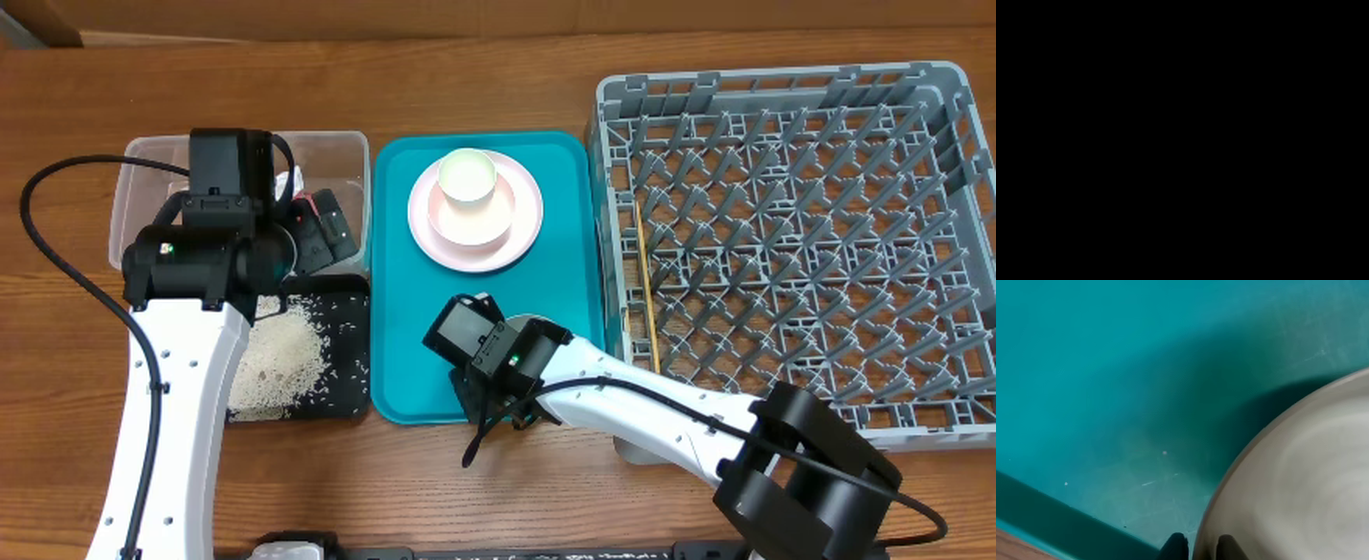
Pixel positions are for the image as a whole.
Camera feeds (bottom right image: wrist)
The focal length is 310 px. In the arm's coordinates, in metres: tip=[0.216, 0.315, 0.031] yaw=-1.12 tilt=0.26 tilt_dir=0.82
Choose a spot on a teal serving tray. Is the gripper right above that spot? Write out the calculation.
Teal serving tray: at (1136, 381)
Going straight down, the gripper lands at: (1208, 504)
Error right in the image ≈ -0.030 m
Error up in the image ≈ 0.051 m
Image right, in the arm's axes = (cos(yaw), sin(yaw)) = (cos(-1.12), sin(-1.12)) = (0.436, -0.900)
Image up, in the arm's axes = (-sin(yaw), cos(yaw)) = (0.900, 0.436)
Move = error right · image right + error up · image up = -0.030 · (0.436, -0.900) + 0.051 · (0.900, 0.436) = (0.033, 0.049) m
Goal = tip + move = (0.216, 0.315) + (0.033, 0.049) = (0.249, 0.364) m
Distance to move = √(0.033² + 0.049²) = 0.059 m
Lined up (within 0.02 m)? 0.059 ≥ 0.02, so no
